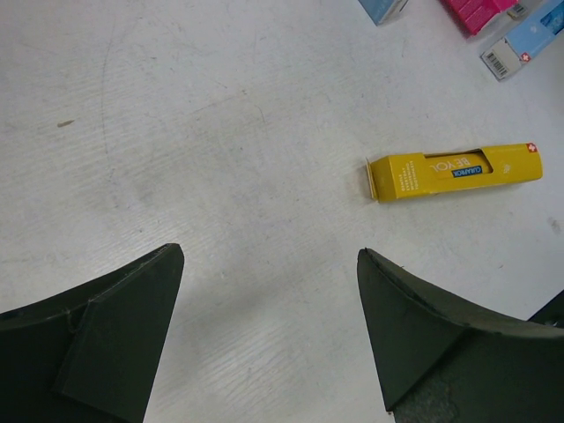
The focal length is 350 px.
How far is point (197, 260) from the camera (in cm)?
27.3
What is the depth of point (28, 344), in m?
0.061
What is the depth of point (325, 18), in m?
0.343
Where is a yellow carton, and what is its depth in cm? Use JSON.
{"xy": [398, 176], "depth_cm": 29.1}
